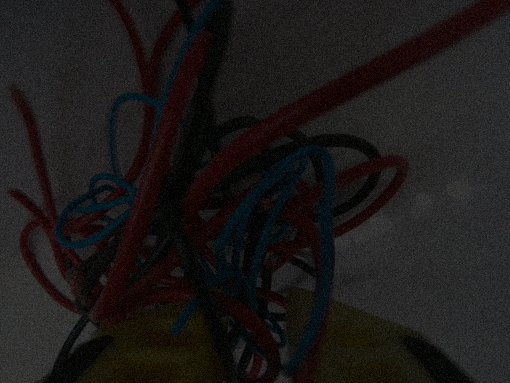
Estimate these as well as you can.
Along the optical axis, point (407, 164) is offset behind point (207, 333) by 3.2cm.
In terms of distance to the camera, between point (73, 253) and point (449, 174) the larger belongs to point (73, 253).
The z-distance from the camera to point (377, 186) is 10.8cm.
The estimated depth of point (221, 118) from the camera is 10.7cm.
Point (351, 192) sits 10.9cm from the camera.
